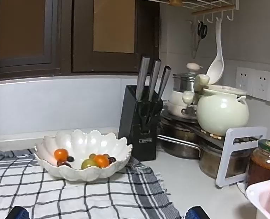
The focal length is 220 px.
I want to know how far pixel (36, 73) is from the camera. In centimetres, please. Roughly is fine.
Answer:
82 cm
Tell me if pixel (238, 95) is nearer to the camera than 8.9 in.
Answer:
no
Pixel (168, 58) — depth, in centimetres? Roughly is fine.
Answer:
86 cm
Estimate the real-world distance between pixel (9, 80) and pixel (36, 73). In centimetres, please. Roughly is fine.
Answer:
13 cm
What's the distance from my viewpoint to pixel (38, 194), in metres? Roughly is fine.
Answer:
0.46 m
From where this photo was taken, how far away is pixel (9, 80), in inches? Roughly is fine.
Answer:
28 in
